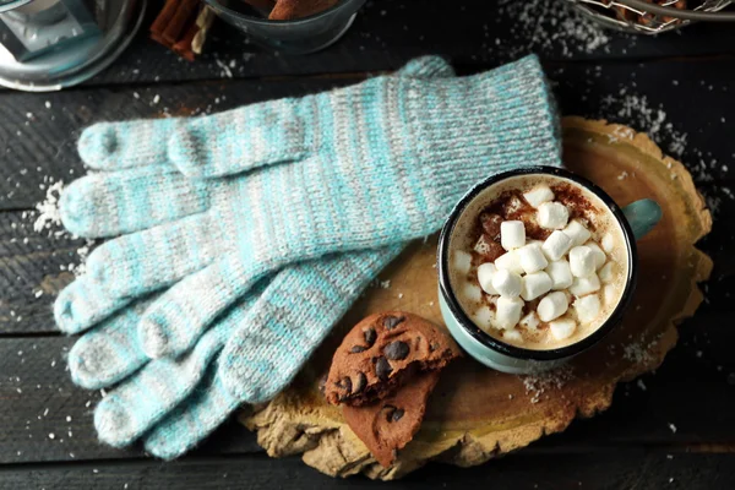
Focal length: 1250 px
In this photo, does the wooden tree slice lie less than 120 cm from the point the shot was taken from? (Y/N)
Y
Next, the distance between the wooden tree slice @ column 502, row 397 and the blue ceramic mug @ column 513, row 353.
5.2 cm or so.
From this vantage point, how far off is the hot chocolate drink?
I'd say 53.1 cm.
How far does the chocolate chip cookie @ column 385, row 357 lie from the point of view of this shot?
Maybe 55.1 cm.
